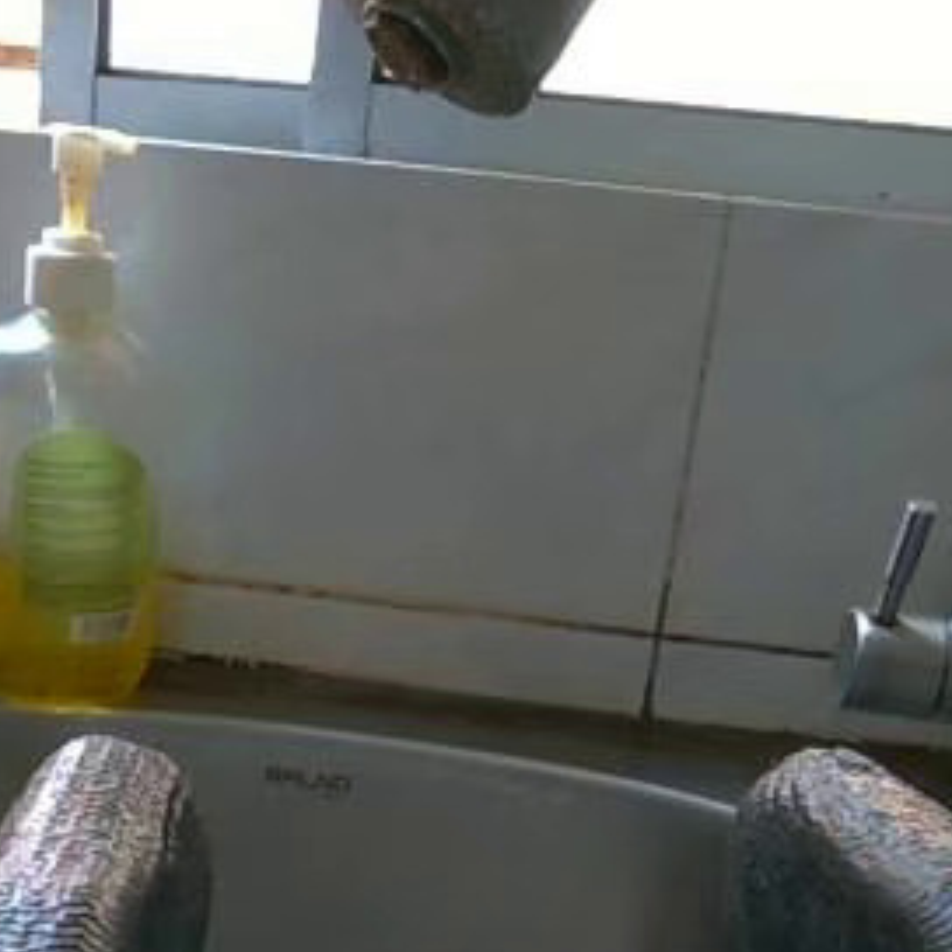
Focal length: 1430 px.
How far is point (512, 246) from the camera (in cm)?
48.9
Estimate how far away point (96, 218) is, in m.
0.462
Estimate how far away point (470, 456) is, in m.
0.509
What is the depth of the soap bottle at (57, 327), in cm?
46.1
